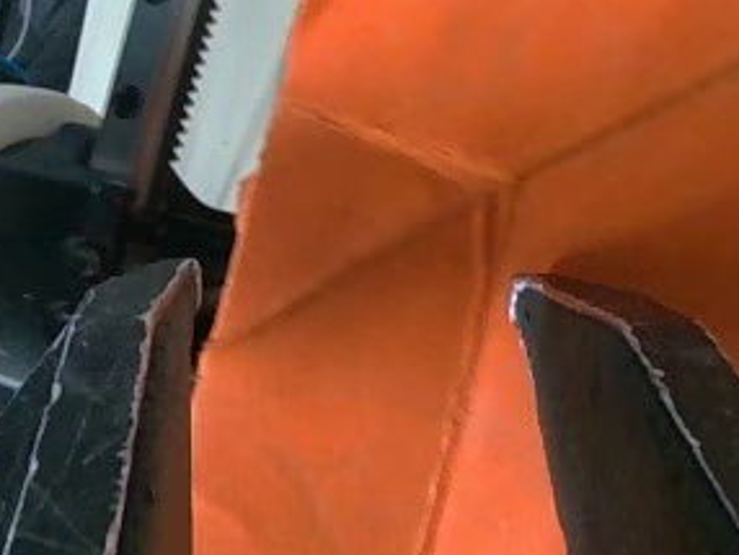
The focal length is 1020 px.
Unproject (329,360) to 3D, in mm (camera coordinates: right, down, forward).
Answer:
(-5, 10, 121)

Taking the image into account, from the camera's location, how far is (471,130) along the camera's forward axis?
109 millimetres

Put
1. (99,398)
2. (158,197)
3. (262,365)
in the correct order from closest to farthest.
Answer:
1. (99,398)
2. (262,365)
3. (158,197)

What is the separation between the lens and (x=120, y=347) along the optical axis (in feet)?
0.244

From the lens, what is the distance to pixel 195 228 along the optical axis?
18.1 centimetres

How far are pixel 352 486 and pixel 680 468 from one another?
0.189 ft

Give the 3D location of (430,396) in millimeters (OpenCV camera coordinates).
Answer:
(7, 13, 118)

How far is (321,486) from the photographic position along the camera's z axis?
0.123 m

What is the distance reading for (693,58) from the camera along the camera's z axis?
98 millimetres

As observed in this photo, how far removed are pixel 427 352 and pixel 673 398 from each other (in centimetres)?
4.8

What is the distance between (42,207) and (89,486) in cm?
9.4

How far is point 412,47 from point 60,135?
9.2 cm

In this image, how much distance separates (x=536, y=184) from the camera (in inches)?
4.25

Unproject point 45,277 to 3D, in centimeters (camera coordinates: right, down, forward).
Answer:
(-4.7, 0.0, 14.4)

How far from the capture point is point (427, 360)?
0.386 ft

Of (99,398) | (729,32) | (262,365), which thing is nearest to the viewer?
(99,398)

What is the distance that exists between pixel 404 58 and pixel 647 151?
0.090 ft

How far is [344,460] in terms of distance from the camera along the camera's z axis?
0.122 m

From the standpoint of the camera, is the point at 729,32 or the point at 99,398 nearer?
the point at 99,398

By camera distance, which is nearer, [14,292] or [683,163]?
[683,163]

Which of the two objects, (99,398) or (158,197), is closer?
(99,398)

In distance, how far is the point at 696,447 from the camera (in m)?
0.069
